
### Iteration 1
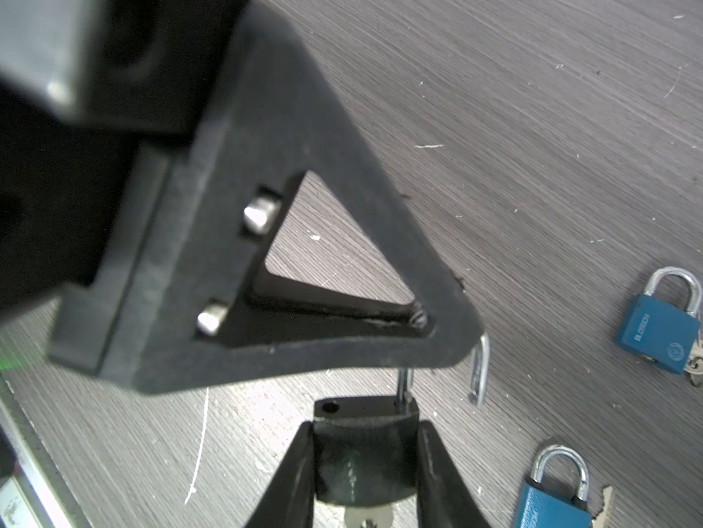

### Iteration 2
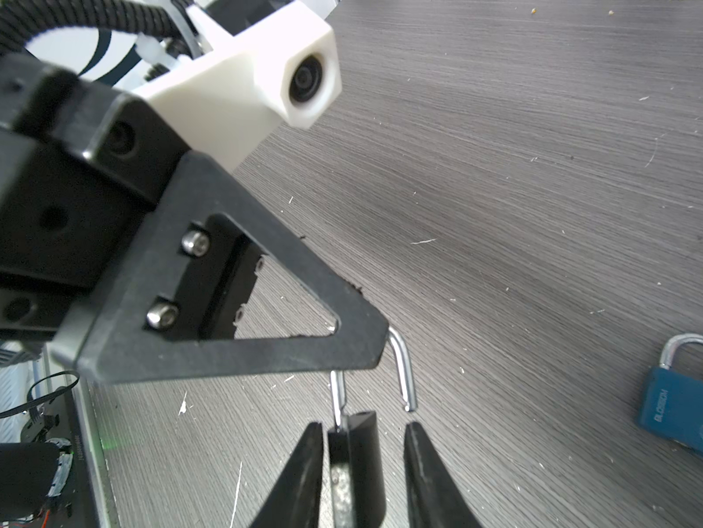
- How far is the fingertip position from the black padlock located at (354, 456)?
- Approx. 12 millimetres.
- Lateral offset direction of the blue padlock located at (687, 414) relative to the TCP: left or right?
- Right.
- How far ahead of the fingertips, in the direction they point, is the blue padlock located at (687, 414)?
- Approx. 46 millimetres.
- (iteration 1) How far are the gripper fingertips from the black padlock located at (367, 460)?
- Approx. 11 millimetres.
